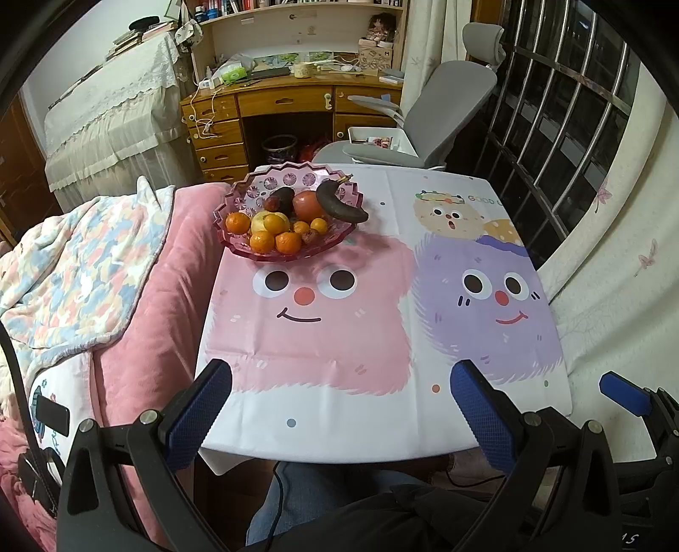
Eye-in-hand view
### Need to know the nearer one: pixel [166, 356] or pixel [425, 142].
Pixel [166, 356]

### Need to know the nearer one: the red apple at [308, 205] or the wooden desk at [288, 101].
The red apple

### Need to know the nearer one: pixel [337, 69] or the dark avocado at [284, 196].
The dark avocado at [284, 196]

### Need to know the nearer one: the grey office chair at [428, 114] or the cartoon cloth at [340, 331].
The cartoon cloth

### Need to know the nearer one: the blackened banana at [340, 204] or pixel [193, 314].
The blackened banana at [340, 204]

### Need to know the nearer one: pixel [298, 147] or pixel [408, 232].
Pixel [408, 232]

